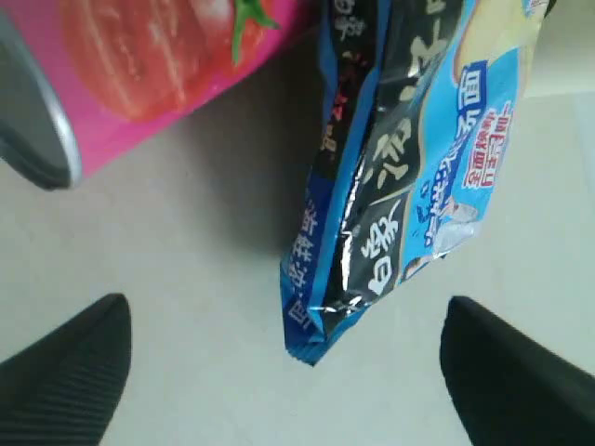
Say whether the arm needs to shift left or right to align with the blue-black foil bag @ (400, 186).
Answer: Right
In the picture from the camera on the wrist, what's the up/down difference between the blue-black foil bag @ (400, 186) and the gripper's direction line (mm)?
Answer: 19 millimeters up
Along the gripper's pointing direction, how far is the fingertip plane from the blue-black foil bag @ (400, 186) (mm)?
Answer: 58 millimeters
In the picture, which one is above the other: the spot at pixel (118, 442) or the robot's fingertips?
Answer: The robot's fingertips
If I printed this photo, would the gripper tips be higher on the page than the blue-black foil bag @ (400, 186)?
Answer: No
